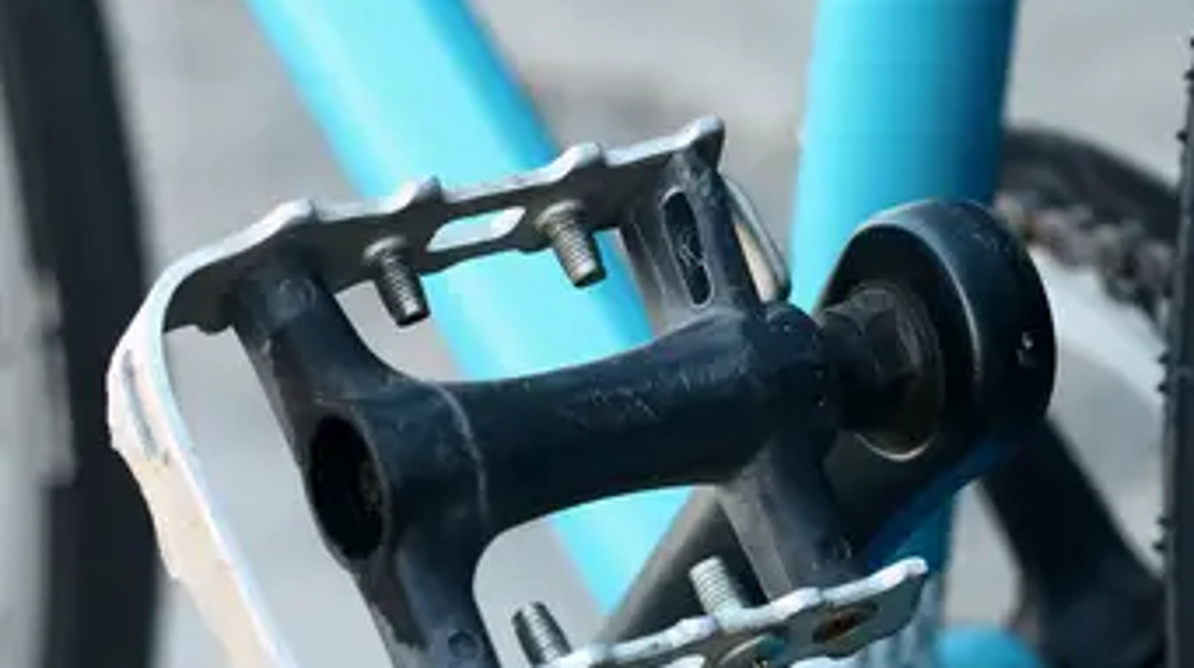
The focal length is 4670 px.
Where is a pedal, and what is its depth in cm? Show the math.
Location: (537, 449)
Edges: (138, 477), (936, 414)
Size in the image = sqrt((936 - 138)^2 + (477 - 414)^2) = 800 px
Physical size: about 9.6 cm
Depth = focal length * physical size / size in the image = 4670 * 9.6 / 800 = 56.0 cm
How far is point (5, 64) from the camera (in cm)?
77.5
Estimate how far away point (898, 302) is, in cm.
57.5
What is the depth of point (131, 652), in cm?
81.7
